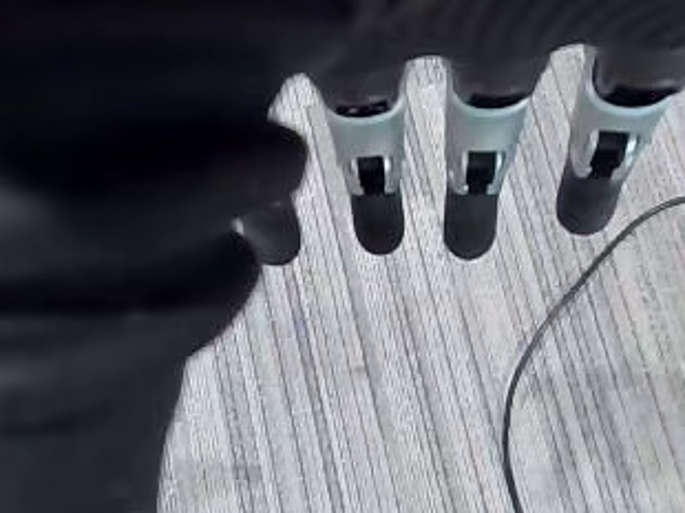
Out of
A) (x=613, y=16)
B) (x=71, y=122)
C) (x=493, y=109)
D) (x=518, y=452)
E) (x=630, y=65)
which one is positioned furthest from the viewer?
(x=518, y=452)

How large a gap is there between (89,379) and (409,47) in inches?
2.31

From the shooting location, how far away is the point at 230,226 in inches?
2.76

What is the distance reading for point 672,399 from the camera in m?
0.583

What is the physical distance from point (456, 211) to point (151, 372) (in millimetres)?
147

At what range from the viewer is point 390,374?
58.1 cm

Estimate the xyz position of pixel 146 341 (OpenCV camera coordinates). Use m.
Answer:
(-0.018, 0.008, 0.063)

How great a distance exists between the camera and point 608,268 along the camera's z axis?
616mm

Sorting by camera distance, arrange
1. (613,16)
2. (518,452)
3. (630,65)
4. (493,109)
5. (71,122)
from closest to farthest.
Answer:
(71,122) < (613,16) < (630,65) < (493,109) < (518,452)

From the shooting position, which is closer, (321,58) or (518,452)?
(321,58)

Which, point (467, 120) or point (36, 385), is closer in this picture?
point (36, 385)

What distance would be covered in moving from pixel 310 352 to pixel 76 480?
0.524m

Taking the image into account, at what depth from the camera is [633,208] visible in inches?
24.89

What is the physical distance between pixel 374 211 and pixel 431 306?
1.340 feet

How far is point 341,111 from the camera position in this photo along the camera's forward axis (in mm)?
146

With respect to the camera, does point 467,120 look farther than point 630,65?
Yes

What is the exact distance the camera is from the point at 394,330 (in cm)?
59.2

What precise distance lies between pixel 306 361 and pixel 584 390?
9.41 inches

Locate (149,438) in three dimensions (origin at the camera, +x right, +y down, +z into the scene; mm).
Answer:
(-20, 19, 72)

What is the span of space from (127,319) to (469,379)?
0.546m

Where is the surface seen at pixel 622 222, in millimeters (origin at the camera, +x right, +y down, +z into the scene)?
(252, -30, 628)

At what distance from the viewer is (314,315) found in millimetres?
593

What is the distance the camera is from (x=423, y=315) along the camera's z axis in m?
0.597
